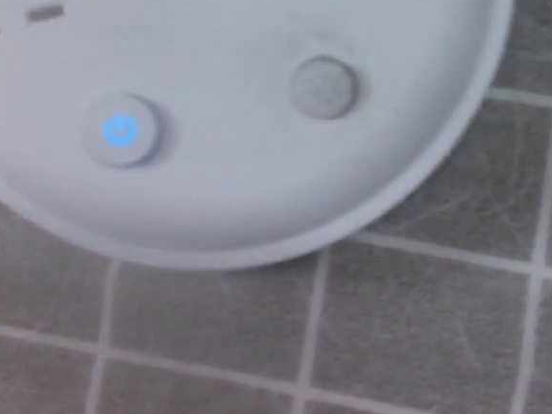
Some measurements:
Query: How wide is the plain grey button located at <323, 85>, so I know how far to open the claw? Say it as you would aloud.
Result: thirteen millimetres
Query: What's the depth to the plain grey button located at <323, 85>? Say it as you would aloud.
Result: one hundred seventy-two millimetres
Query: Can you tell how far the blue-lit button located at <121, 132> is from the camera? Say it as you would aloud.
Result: one hundred seventy-three millimetres
